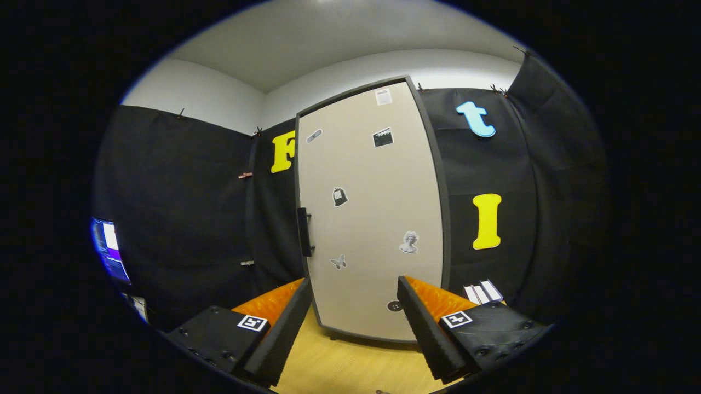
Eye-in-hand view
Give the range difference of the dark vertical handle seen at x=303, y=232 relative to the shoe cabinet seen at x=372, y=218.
7.6 cm.
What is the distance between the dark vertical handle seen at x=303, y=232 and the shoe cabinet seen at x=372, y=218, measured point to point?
19.8 cm.
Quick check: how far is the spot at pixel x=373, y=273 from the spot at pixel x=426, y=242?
14.6 cm.
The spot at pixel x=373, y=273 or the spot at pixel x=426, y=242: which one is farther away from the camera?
The spot at pixel x=373, y=273.
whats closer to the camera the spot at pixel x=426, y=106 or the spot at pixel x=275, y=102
The spot at pixel x=426, y=106.
